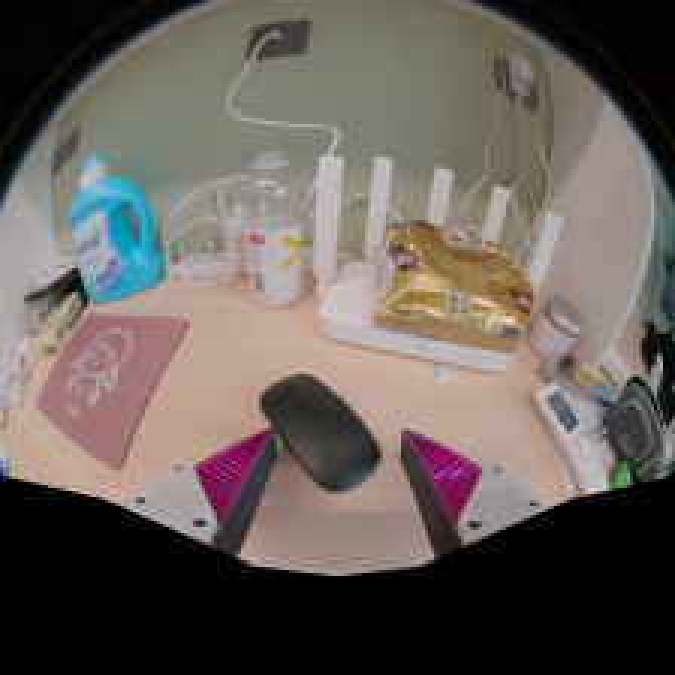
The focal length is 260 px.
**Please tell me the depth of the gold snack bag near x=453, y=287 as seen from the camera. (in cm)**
22.6 cm.

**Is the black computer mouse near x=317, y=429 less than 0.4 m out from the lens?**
Yes.

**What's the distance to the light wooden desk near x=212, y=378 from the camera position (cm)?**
23.8 cm.

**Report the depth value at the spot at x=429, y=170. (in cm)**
31.4 cm.

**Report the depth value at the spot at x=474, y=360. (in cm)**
25.0 cm.

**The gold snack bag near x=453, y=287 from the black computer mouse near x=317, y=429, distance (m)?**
0.171 m.

